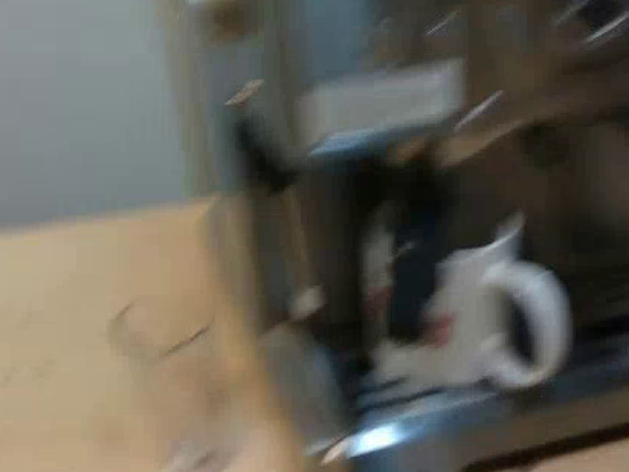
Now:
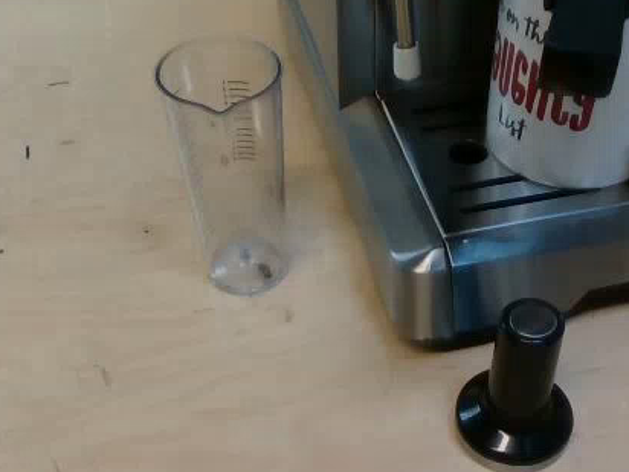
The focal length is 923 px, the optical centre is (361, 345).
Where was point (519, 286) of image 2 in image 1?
[411, 464]
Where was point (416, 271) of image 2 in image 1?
[327, 458]
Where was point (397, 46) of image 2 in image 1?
[301, 288]
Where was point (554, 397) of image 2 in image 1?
out of view
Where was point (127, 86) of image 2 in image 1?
[90, 316]
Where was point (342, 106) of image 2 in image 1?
[265, 331]
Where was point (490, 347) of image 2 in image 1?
out of view
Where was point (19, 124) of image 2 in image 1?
[0, 354]
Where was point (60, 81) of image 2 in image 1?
[33, 315]
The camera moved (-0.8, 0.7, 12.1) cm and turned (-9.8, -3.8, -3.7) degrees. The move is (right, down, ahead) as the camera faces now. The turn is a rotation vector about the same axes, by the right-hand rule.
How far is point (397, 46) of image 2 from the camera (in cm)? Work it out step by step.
In image 1: (301, 288)
Lens distortion: small
With the camera's turn undone = (301, 288) rotated by (9.8, 3.8, 3.7) degrees = (371, 125)
Parallax in y = 125 − 46 = 79 px
Pixels from centre = 125 − 345 = -220 px
Depth = (focal length × move down − pixels from centre × move ahead) / parallax = (923 × 0.7 − (-220) × 12.1) / 79 = (646.1 − (-2662)) / 79 = 3308.1 / 79 = 41.9 cm
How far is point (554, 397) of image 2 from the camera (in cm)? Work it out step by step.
In image 1: out of view, so can't triangulate
Depth ≈ 39.3 cm
